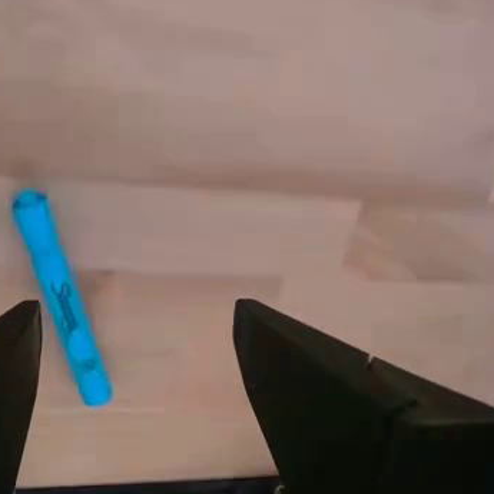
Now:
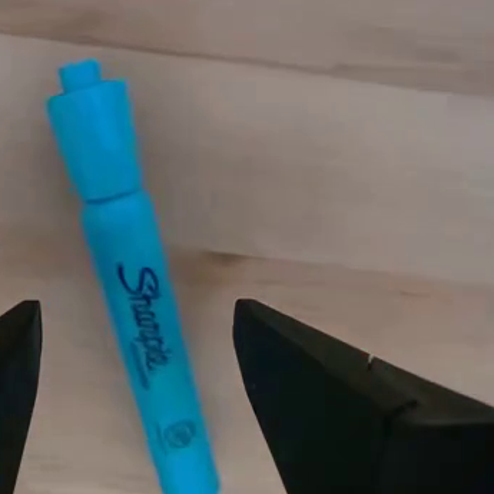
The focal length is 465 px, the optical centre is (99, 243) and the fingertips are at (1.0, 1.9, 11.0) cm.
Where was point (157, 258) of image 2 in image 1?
[69, 278]
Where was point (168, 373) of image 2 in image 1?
[78, 334]
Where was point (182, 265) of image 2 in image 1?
[83, 278]
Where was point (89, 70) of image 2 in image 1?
[32, 197]
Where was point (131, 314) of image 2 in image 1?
[58, 305]
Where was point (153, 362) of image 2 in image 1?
[71, 329]
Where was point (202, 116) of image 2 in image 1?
[87, 206]
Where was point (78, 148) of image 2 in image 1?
[26, 232]
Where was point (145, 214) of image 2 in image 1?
[61, 258]
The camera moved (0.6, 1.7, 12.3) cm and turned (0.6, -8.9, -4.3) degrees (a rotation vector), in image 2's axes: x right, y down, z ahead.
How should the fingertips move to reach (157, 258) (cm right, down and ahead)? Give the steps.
In image 1: (69, 278)
Lens distortion: small
Corrected for the turn = (69, 278) rotated by (-0.6, 8.9, 4.3) degrees = (139, 283)
Shift in y = 283 − 258 = 25 px
Pixels from centre = 283 − 243 = 40 px
Depth = (focal length × move down − pixels from centre × move ahead) / shift = (465 × 1.7 − 40 × 12.3) / 25 = (790.5 − 492) / 25 = 298.5 / 25 = 11.9 cm
Right of the camera = (x − centre x) × depth / focal length = (157 − 99) × 11.9 / 465 = 1.5 cm
Down from the camera = (y − centre y) × depth / focal length = (258 − 243) × 11.9 / 465 = 0.4 cm
From the fingertips = (right, down, depth) − fingertips = (1.5, 0.4, 11.9) − (1.0, 1.9, 11.0) = (0.5, -1.5, 0.9) cm
Between the fingers? maybe
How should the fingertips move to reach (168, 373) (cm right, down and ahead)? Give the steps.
In image 1: (78, 334)
Lens distortion: small, but the point shifts too little to triangulate reliably
Depth by eye ≈ 11.9 cm
Right of the camera = (x − centre x) × depth / focal length = (168 − 99) × 11.9 / 465 = 1.8 cm
Down from the camera = (y − centre y) × depth / focal length = (373 − 243) × 11.9 / 465 = 3.3 cm
From the fingertips = (right, down, depth) − fingertips = (1.8, 3.3, 11.9) − (1.0, 1.9, 11.0) = (0.8, 1.4, 0.9) cm
Between the fingers? maybe
